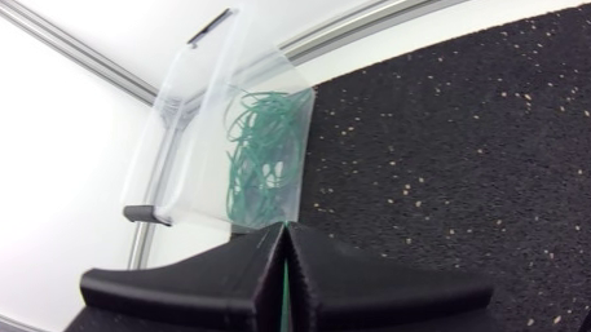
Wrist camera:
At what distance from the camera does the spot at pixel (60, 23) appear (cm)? 50
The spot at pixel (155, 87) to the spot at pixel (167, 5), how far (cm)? 32
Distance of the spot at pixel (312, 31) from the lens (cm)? 48
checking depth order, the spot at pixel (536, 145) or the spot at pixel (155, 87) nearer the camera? spot at pixel (536, 145)
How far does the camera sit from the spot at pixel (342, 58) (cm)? 46
